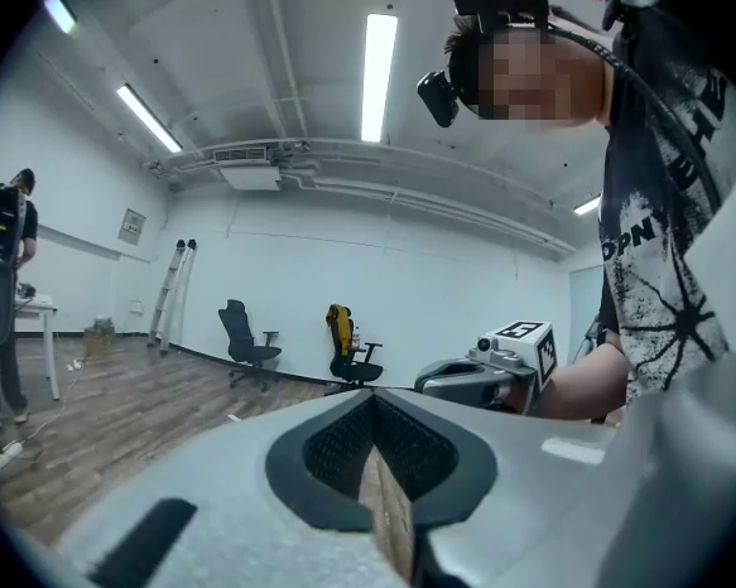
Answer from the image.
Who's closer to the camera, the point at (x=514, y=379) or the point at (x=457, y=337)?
Comparing the point at (x=514, y=379) and the point at (x=457, y=337), the smaller distance from the camera belongs to the point at (x=514, y=379).
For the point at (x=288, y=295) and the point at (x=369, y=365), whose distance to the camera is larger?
Between the point at (x=288, y=295) and the point at (x=369, y=365), the more distant from the lens is the point at (x=288, y=295).
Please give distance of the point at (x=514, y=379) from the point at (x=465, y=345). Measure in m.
The distance separating the point at (x=514, y=379) and the point at (x=465, y=345) is roughly 3.04 meters.
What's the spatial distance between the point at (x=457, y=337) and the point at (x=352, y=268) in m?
The distance separating the point at (x=457, y=337) and the point at (x=352, y=268) is roughly 1.95 meters.
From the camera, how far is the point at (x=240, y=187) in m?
As far as I can tell, the point at (x=240, y=187) is 2.60 meters from the camera.
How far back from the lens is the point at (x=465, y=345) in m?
The point at (x=465, y=345) lies at roughly 2.76 meters from the camera.
